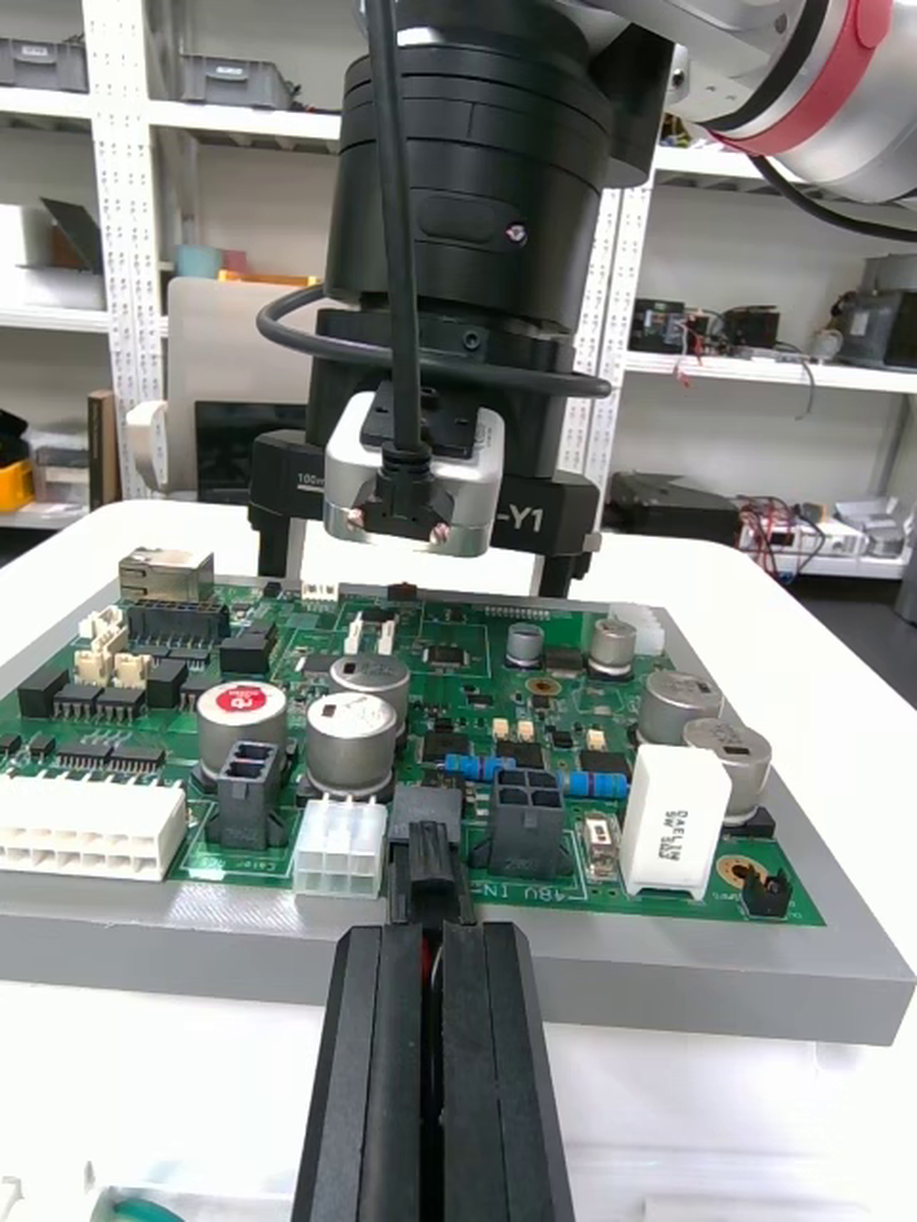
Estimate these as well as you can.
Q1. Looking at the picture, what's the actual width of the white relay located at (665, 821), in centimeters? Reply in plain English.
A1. Looks like 1.6 cm.

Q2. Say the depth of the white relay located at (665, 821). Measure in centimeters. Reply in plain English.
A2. 12.4 cm, roughly.

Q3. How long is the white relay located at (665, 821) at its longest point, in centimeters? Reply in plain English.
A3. I'd put the white relay located at (665, 821) at 2.5 cm.

